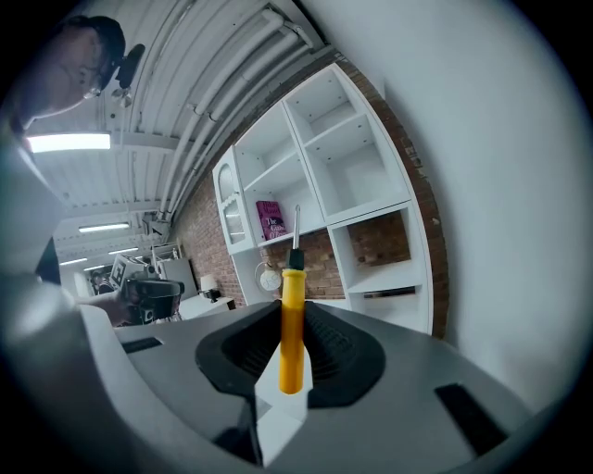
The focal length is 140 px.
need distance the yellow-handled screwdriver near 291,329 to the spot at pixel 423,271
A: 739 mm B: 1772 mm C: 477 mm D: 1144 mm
C

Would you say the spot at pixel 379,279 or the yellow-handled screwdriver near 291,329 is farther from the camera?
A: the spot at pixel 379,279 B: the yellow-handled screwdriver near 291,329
A

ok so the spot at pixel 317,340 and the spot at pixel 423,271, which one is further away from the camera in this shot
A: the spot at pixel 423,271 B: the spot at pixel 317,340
A

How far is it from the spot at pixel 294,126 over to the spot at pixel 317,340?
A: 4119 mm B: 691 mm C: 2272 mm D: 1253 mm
B

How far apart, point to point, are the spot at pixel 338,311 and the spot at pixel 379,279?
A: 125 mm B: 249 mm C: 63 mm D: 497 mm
D

